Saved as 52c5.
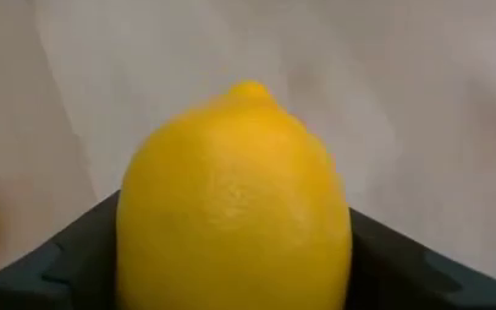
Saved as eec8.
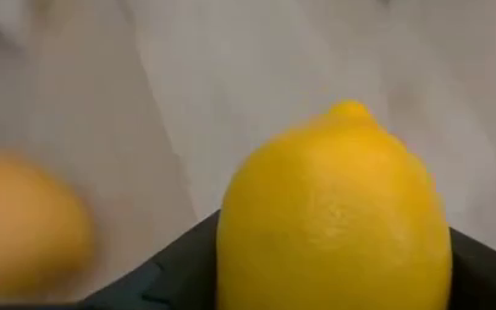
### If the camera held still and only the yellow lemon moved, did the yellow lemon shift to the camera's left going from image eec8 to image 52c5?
Yes

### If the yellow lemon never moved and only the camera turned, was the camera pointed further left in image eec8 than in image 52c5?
Yes

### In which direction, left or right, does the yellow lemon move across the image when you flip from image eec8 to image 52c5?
Left

